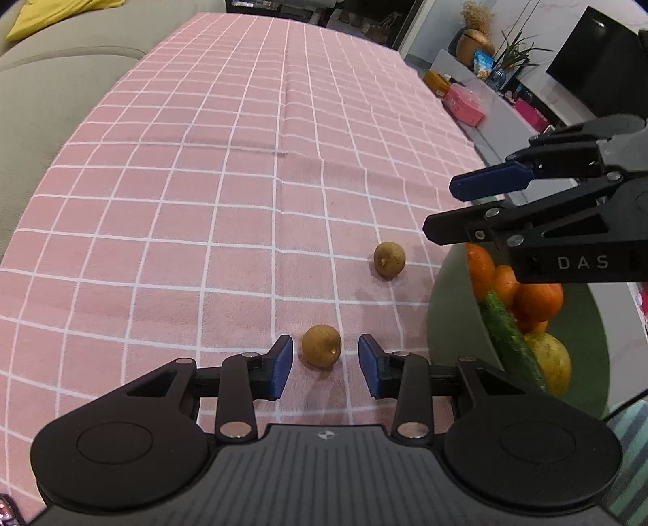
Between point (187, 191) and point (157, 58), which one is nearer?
point (187, 191)

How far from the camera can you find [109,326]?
15.0cm

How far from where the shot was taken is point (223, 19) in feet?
1.74

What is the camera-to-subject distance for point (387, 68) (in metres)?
0.57

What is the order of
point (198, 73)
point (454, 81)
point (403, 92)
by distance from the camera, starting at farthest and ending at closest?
point (454, 81)
point (403, 92)
point (198, 73)

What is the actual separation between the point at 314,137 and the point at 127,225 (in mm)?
217

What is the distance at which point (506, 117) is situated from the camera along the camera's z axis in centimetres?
146.0

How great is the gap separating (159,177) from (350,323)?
0.643ft

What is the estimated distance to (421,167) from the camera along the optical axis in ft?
1.16

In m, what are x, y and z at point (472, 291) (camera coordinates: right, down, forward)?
(0.077, 0.012, 0.145)

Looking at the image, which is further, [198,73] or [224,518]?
[198,73]

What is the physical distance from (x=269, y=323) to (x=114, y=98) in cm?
34.4

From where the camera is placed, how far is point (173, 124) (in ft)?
0.85

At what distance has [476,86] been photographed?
166.6 centimetres

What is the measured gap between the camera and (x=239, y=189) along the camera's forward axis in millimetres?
238

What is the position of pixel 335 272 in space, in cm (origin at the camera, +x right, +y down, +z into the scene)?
(0.8, 0.2, 22.5)

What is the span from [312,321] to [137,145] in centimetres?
23.2

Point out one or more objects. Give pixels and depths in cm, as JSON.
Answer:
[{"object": "pink checked tablecloth", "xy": [203, 194], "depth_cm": 22.4}]
